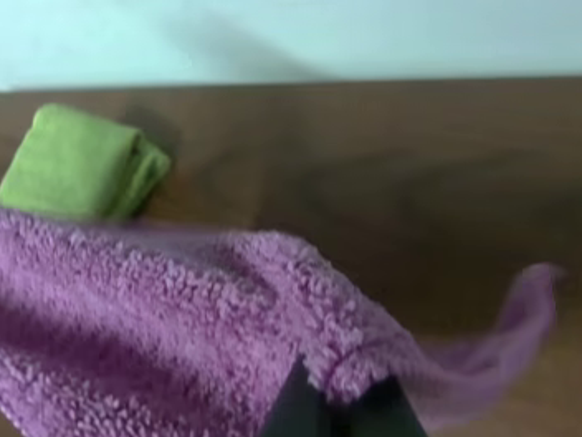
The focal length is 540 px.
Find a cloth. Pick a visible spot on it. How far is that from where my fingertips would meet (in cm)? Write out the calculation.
Where the fingertips would meet: at (331, 383), depth ≈ 9.5 cm
Cloth: at (85, 172), depth ≈ 48.7 cm
Ahead = object depth - fingertip depth = 48.7 - 9.5 = 39.2 cm
Right of the fingertips ≈ -22.5 cm
Down from the fingertips ≈ -4.7 cm
Straight-line distance = √(ahead² + right² + down²) = √(39.2² + (-22.5)² + (-4.7)²) = 45.4 cm
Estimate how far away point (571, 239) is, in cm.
32.2
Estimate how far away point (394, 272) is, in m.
0.363
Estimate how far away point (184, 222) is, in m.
0.479
